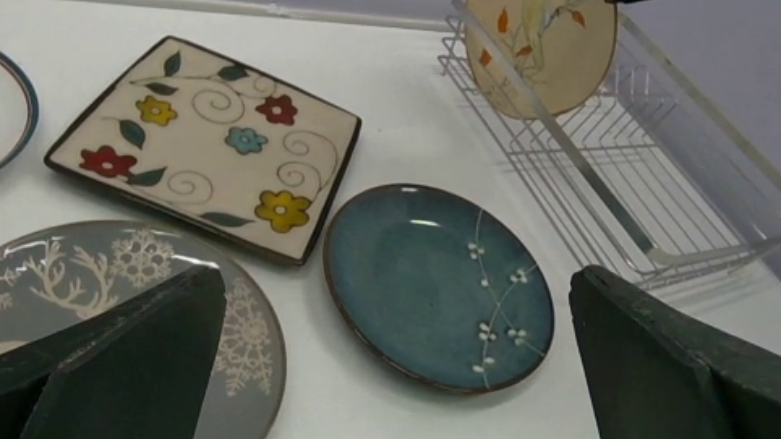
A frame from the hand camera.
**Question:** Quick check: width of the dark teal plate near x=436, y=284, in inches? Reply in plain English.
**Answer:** Just about 8.2 inches.

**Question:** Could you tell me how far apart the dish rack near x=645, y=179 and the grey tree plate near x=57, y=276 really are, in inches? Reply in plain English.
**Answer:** 26.9 inches or so.

